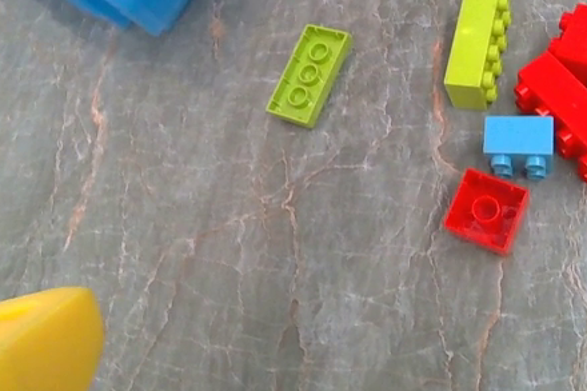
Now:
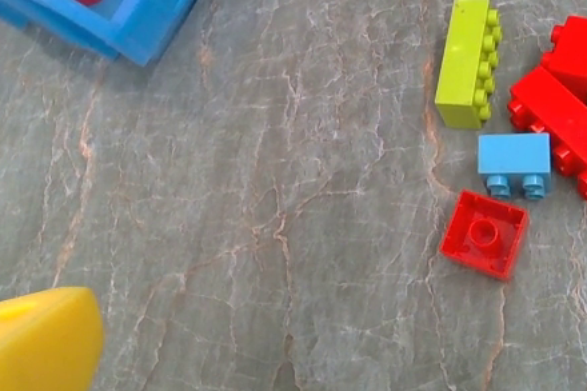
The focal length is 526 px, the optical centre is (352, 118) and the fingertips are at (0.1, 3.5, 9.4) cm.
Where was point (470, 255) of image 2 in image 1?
[472, 230]
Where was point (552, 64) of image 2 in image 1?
[559, 50]
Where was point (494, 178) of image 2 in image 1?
[498, 157]
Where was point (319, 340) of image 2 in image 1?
[323, 306]
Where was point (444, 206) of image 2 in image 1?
[448, 183]
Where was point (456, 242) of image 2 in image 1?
[459, 217]
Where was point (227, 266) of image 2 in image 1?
[236, 233]
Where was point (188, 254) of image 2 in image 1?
[198, 220]
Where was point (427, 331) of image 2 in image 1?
[427, 300]
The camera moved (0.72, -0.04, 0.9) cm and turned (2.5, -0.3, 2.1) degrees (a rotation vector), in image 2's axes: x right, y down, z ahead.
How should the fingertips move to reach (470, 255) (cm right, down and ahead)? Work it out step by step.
Same point in image 1: (472, 230)
Lens distortion: small
Without the rotation = (472, 230) rotated by (-2.5, 0.3, -2.1) degrees = (481, 250)
Parallax in x = 481 - 470 = 11 px
Pixels from centre = 481 - 352 = 129 px
Depth = (focal length * move right - pixels from centre * move ahead) / parallax = (526 * 0.72 - 129 * 0.9) / 11 = (378.72 - 116.1) / 11 = 262.62 / 11 = 23.9 cm
Right of the camera = (x - centre x) * depth / focal length = (470 - 352) * 23.9 / 526 = 5.4 cm
Down from the camera = (y - centre y) * depth / focal length = (255 - 118) * 23.9 / 526 = 6.2 cm
From the fingertips = (right, down, depth) - fingertips = (5.4, 6.2, 23.9) - (0.1, 3.5, 9.4) = (5.3, 2.7, 14.5) cm
Between the fingers? no
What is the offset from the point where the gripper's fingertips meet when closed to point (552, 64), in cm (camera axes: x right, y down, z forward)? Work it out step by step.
Same point in image 1: (559, 50)
Lens distortion: small
Without the rotation = (559, 50) rotated by (-2.5, 0.3, -2.1) degrees = (559, 66)
Parallax in x = 559 - 552 = 7 px, too small to triangulate
Estimated depth ≈ 25.2 cm
Right of the camera = (x - centre x) * depth / focal length = (552 - 352) * 25.2 / 526 = 9.6 cm
Down from the camera = (y - centre y) * depth / focal length = (64 - 118) * 25.2 / 526 = -2.6 cm
From the fingertips = (right, down, depth) - fingertips = (9.6, -2.6, 25.2) - (0.1, 3.5, 9.4) = (9.5, -6.1, 15.8) cm
Between the fingers? no
